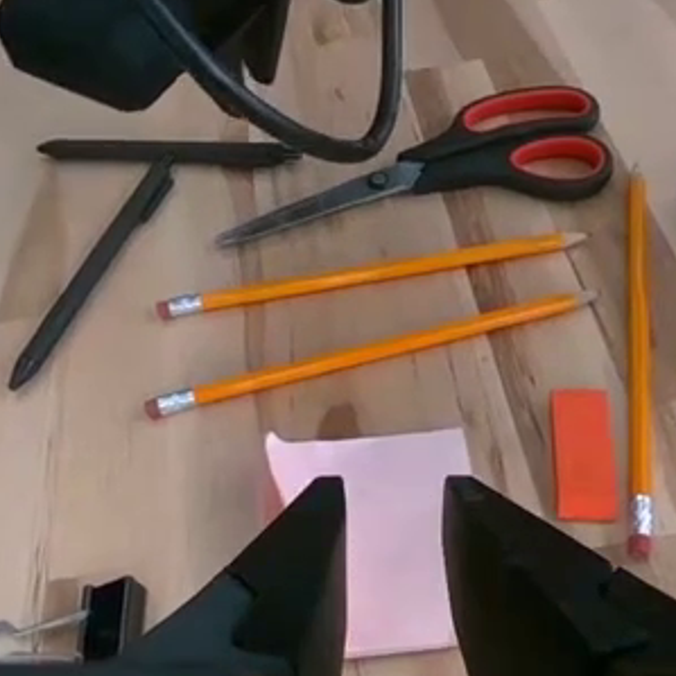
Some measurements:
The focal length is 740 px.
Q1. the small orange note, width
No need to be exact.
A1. 2 cm

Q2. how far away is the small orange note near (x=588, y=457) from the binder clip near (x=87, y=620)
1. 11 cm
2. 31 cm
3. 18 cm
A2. 3. 18 cm

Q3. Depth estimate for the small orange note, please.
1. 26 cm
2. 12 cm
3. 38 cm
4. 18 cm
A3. 1. 26 cm

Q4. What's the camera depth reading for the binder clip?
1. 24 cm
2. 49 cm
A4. 1. 24 cm

